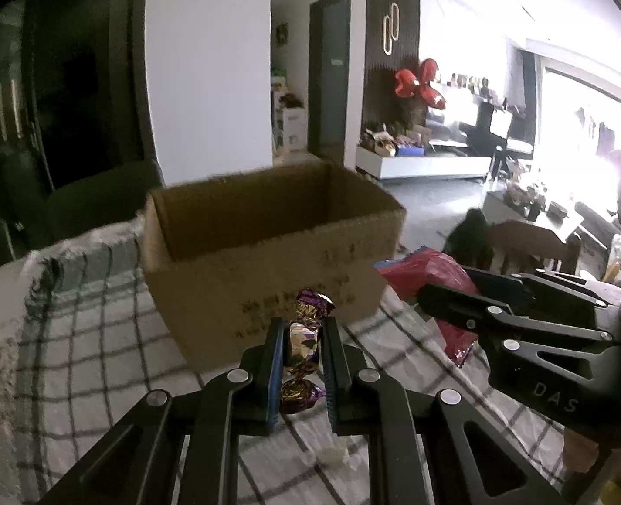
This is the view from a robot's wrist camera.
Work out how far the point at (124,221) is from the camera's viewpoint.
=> About 52.9 centimeters
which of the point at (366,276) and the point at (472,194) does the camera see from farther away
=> The point at (472,194)
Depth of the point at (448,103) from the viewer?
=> About 244.0 centimeters
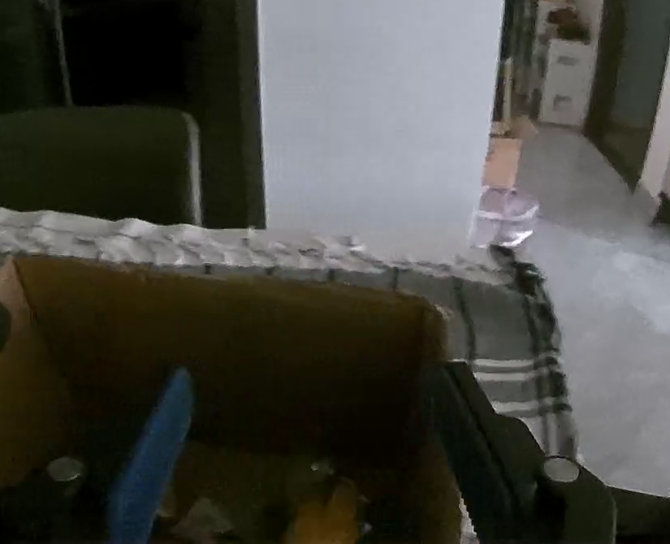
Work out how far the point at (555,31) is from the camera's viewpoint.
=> About 293.9 centimeters
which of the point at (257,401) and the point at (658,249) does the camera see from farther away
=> The point at (658,249)
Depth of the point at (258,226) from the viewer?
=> About 145.7 centimeters
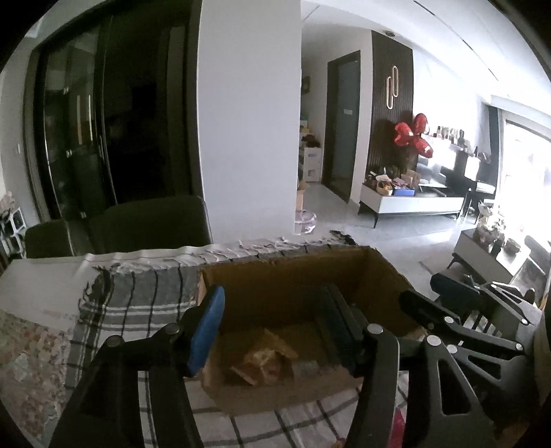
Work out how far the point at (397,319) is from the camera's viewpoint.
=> About 22.1 centimeters
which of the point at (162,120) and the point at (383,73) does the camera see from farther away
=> The point at (383,73)
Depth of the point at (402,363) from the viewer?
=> About 6.2 centimeters
